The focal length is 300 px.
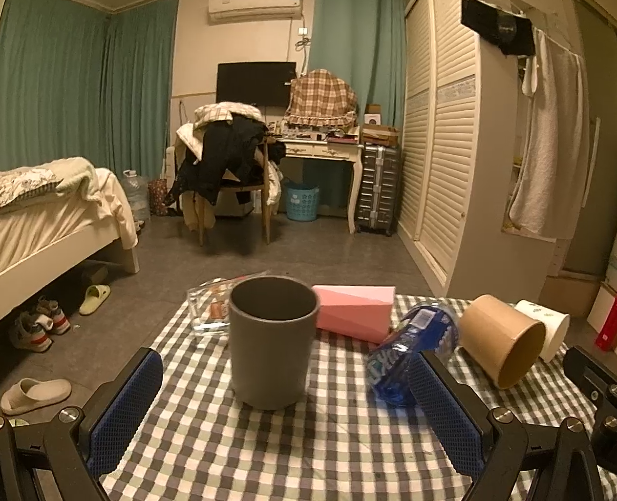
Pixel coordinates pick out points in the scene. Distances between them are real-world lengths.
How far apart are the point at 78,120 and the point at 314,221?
2.75 m

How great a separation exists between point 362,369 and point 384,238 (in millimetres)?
2149

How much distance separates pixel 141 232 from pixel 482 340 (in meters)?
2.38

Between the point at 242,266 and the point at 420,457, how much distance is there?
62.30 inches

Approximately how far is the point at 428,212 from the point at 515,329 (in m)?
1.71

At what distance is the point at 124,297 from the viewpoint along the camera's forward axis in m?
1.24

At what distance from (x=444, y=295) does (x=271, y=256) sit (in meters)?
1.05

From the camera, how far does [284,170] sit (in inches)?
104.75

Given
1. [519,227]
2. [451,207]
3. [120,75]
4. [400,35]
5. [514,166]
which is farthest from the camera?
[120,75]

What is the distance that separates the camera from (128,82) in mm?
2558

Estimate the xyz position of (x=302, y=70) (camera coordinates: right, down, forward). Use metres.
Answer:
(-0.029, -1.640, 2.381)

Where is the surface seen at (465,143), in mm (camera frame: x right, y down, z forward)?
(769, -524, 1253)

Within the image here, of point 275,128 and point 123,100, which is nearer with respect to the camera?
point 275,128

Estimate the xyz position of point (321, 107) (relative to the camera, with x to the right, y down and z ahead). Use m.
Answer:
(0.127, -1.210, 2.339)

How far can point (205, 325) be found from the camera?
0.29 meters

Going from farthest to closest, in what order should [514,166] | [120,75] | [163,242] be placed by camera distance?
[120,75], [163,242], [514,166]

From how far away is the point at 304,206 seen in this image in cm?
254.3

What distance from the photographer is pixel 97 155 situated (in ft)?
8.90

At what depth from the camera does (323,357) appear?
30.8 centimetres

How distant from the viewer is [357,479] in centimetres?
17.3

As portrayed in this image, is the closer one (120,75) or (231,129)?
(231,129)

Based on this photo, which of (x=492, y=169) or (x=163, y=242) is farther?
(x=163, y=242)

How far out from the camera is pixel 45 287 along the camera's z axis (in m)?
1.08
